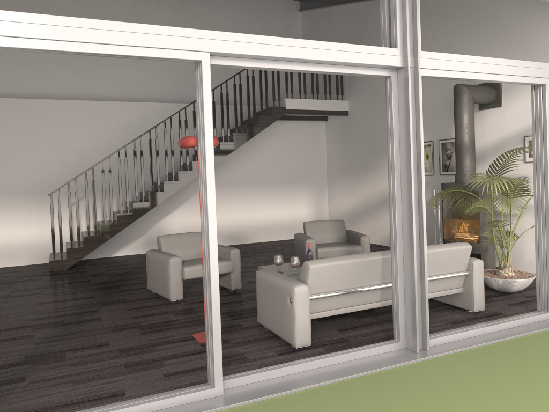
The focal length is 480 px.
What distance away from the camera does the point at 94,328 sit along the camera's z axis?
4669mm

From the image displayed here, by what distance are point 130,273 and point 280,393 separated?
494 centimetres

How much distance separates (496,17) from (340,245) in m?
3.91

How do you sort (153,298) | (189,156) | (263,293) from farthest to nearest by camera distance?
(189,156), (153,298), (263,293)

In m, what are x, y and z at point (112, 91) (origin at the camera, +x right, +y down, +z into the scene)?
(-3.45, -2.05, 10.13)

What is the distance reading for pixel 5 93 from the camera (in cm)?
931

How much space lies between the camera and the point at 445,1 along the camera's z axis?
24.9 feet

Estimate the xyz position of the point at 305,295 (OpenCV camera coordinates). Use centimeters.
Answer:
(25, 87, 384)

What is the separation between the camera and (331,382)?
322 cm

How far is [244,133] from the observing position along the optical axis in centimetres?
923

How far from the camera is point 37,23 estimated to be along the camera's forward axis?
2610 mm

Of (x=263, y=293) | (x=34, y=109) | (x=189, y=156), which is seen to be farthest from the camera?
(x=189, y=156)

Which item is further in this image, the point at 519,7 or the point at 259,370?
the point at 519,7

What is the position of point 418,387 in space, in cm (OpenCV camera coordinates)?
(94, 131, 311)

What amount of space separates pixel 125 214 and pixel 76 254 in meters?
1.02

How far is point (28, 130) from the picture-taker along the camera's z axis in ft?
28.2

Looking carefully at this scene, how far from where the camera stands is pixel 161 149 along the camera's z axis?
957cm

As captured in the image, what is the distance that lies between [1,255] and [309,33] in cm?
822

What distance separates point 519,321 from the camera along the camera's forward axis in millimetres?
4189

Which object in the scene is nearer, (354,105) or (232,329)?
(232,329)

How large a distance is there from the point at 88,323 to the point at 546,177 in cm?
465

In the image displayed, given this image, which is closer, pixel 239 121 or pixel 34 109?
pixel 34 109

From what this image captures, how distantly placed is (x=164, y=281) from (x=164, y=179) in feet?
14.1
